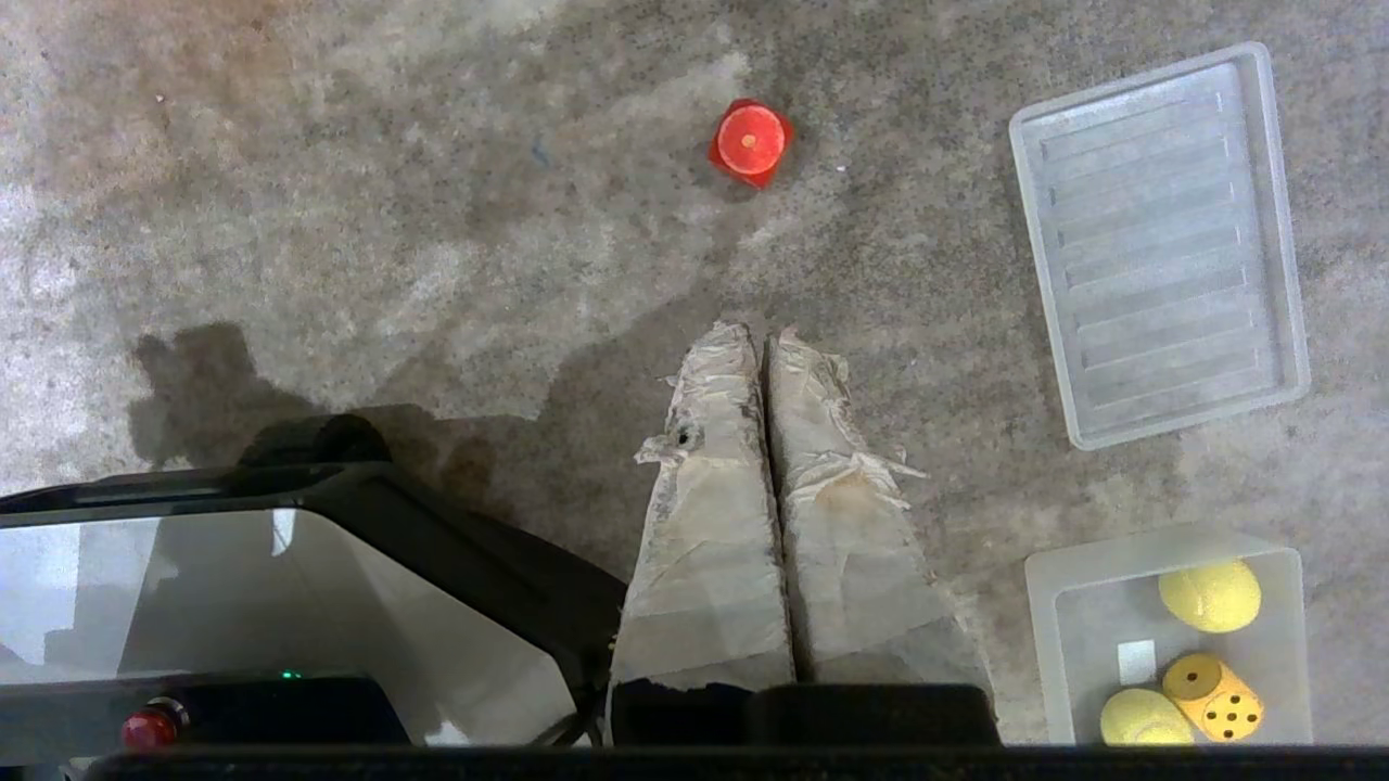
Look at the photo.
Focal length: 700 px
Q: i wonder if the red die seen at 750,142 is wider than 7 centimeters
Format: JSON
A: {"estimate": false}
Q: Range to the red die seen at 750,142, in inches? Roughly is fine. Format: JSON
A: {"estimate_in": 19}
